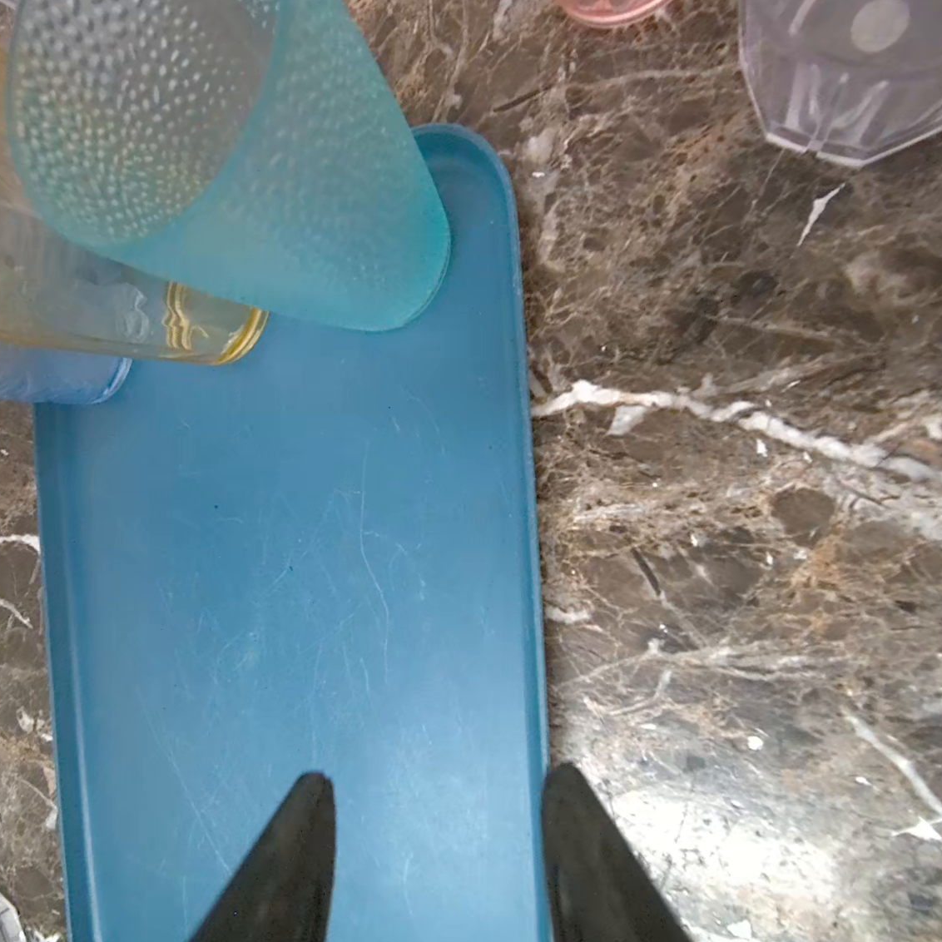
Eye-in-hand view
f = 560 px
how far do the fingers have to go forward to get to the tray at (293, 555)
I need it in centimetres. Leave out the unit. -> 14
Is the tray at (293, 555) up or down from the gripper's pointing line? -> down
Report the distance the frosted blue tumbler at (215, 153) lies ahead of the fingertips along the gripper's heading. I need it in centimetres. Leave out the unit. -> 6
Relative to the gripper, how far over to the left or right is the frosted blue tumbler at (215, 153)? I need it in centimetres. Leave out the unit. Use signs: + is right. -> -4
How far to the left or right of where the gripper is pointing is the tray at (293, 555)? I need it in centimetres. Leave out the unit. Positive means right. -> -6
